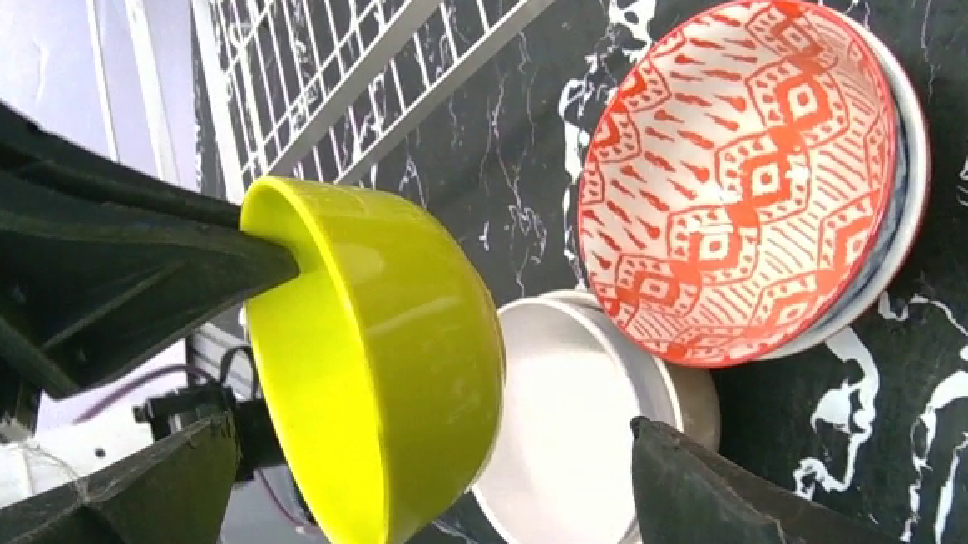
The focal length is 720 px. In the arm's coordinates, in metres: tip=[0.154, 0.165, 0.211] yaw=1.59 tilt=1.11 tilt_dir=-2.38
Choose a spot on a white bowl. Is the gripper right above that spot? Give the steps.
White bowl: at (574, 443)
Going straight down, the gripper lands at: (869, 344)
Error right in the picture ≈ -0.078 m
Error up in the picture ≈ -0.043 m
Picture right, in the arm's axes = (cos(yaw), sin(yaw)) = (cos(1.59), sin(1.59)) = (-0.019, 1.000)
Picture up, in the arm's axes = (-sin(yaw), cos(yaw)) = (-1.000, -0.019)
Move = error right · picture right + error up · picture up = -0.078 · (-0.019, 1.000) + (-0.043) · (-1.000, -0.019) = (0.044, -0.077) m
Goal = tip + move = (0.154, 0.165) + (0.044, -0.077) = (0.198, 0.088) m
Length of the move = √(0.044² + (-0.077)²) = 0.089 m
Lined up (within 0.02 m)? 0.089 ≥ 0.02, so no
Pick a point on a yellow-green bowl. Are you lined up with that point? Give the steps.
Yellow-green bowl: at (383, 366)
Going straight down, the gripper lands at: (869, 344)
Error right in the picture ≈ -0.017 m
Error up in the picture ≈ 0.011 m (as if seen from straight overhead; perspective puts the point's pixel below the landing spot)
Picture right, in the arm's axes = (cos(yaw), sin(yaw)) = (cos(1.59), sin(1.59)) = (-0.019, 1.000)
Picture up, in the arm's axes = (-sin(yaw), cos(yaw)) = (-1.000, -0.019)
Move = error right · picture right + error up · picture up = -0.017 · (-0.019, 1.000) + 0.011 · (-1.000, -0.019) = (-0.011, -0.017) m
Goal = tip + move = (0.154, 0.165) + (-0.011, -0.017) = (0.143, 0.148) m
Length of the move = √((-0.011)² + (-0.017)²) = 0.02025 m
Lined up (within 0.02 m)? 0.02025 ≥ 0.02, so no
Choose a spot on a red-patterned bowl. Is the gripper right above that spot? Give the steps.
Red-patterned bowl: at (742, 175)
Going straight down, the gripper lands at: (869, 344)
Error right in the picture ≈ -0.039 m
Error up in the picture ≈ 0.063 m
Picture right, in the arm's axes = (cos(yaw), sin(yaw)) = (cos(1.59), sin(1.59)) = (-0.019, 1.000)
Picture up, in the arm's axes = (-sin(yaw), cos(yaw)) = (-1.000, -0.019)
Move = error right · picture right + error up · picture up = -0.039 · (-0.019, 1.000) + 0.063 · (-1.000, -0.019) = (-0.062, -0.040) m
Goal = tip + move = (0.154, 0.165) + (-0.062, -0.040) = (0.092, 0.125) m
Length of the move = √((-0.062)² + (-0.040)²) = 0.074 m
Lined up (within 0.02 m)? 0.074 ≥ 0.02, so no
